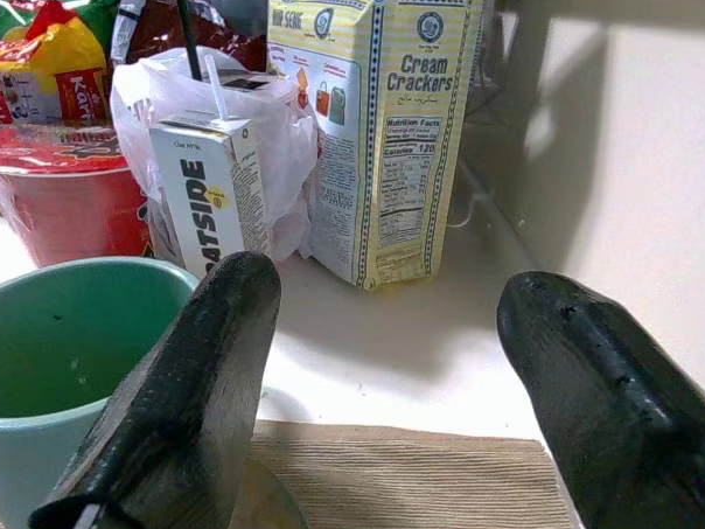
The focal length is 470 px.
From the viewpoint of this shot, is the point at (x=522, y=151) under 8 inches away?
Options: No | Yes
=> No
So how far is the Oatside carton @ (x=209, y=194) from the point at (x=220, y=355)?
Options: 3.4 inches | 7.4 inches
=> 7.4 inches
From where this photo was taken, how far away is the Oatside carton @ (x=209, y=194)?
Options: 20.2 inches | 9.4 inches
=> 9.4 inches
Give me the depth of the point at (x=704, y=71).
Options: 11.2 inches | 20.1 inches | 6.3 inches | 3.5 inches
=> 6.3 inches
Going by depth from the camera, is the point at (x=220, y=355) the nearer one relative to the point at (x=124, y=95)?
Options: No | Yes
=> Yes
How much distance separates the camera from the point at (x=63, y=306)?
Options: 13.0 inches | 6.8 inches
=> 6.8 inches
